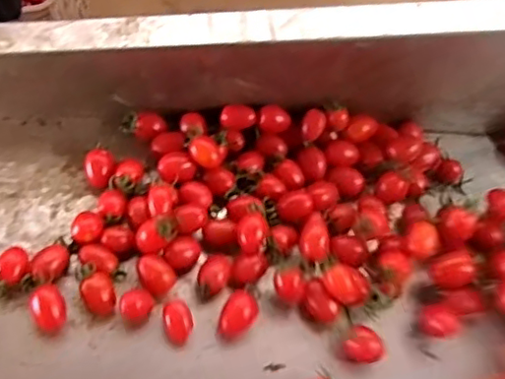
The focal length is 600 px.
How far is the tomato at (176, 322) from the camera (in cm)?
51.3
